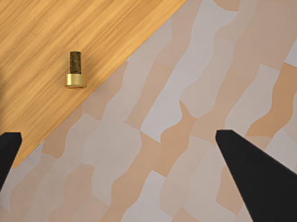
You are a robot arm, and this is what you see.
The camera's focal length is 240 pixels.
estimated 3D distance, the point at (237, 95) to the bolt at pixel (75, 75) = 0.154 m
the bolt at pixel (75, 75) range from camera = 0.222 m
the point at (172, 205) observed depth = 0.228 m
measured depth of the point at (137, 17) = 0.244 m
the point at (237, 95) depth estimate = 0.231 m
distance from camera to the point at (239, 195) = 0.224 m
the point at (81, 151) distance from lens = 0.239 m
